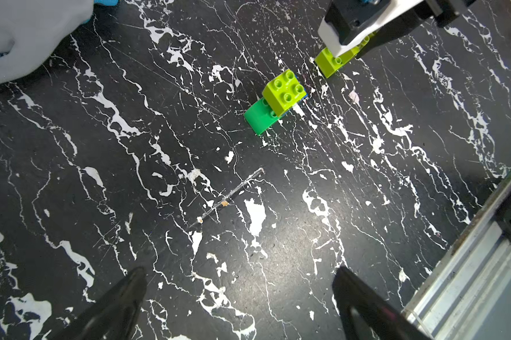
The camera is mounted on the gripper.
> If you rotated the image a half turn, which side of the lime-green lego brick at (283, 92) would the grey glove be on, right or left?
right
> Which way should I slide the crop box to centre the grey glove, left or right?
left
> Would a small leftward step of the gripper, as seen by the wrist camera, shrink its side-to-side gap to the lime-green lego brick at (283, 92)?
no
